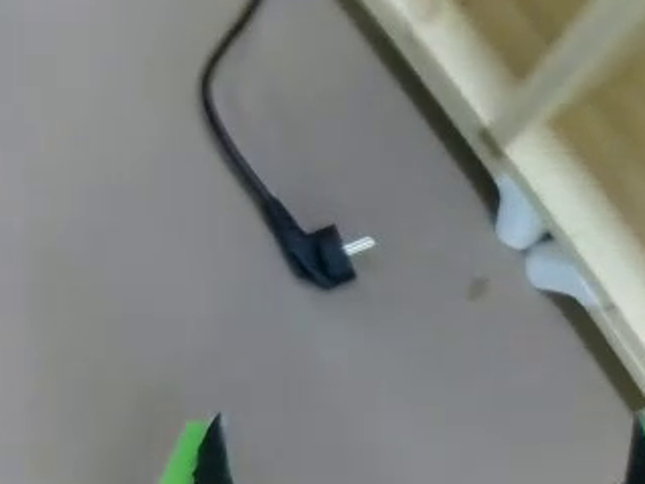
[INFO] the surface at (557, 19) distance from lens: 18.1 in
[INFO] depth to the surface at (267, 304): 17.9 in
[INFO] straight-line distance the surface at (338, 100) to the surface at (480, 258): 5.7 in
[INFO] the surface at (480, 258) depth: 19.0 in
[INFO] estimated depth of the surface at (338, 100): 19.6 in
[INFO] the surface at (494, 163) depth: 17.6 in
